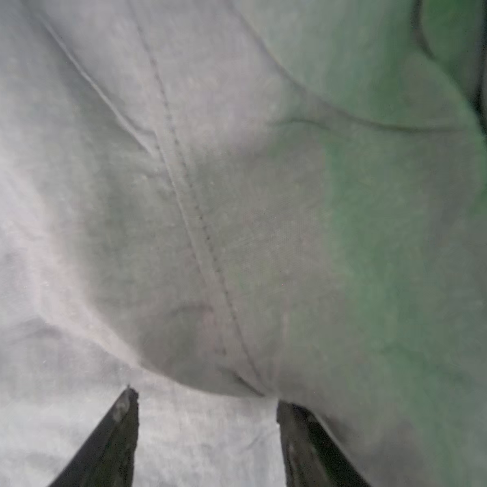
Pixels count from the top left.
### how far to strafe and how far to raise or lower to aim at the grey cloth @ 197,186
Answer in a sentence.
The lateral and vertical move bringing the gripper in line with the grey cloth @ 197,186 is 0.1 cm left and 6.0 cm up.

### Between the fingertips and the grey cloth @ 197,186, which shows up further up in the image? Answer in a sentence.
The grey cloth @ 197,186 is further up in the image.

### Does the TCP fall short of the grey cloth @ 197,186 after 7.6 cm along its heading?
no

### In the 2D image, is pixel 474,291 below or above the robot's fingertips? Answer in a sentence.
Pixel 474,291 appears above the robot's fingertips in the 2D image.

